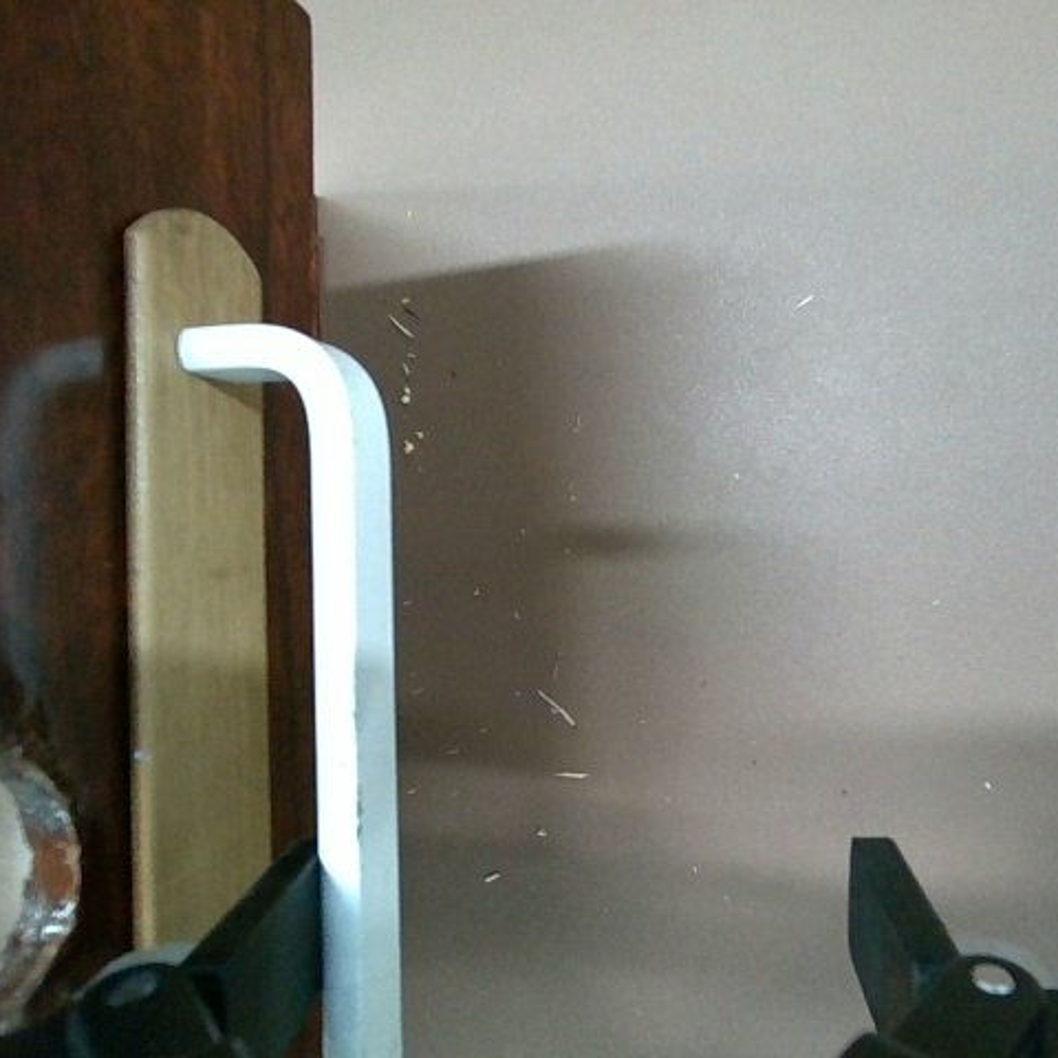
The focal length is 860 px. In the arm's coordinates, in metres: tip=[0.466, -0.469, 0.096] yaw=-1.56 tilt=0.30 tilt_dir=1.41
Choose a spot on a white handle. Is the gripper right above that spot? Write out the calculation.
White handle: pixel (353, 638)
Where the gripper would land: (725, 723)
Offset right in the image: about -0.027 m
Offset up in the image: about 0.048 m
Image right, in the arm's axes = (cos(yaw), sin(yaw)) = (cos(-1.56), sin(-1.56)) = (0.011, -1.000)
Image up, in the arm's axes = (-sin(yaw), cos(yaw)) = (1.000, 0.011)
Move = offset right * image right + offset up * image up = -0.027 * (0.011, -1.000) + 0.048 * (1.000, 0.011) = (0.048, 0.028) m
New position = tip + move = (0.466, -0.469) + (0.048, 0.028) = (0.514, -0.441) m
Length of the move = sqrt(0.048^2 + 0.028^2) = 0.056 m
Lined up (within 0.02 m)? 0.056 >= 0.02, so no
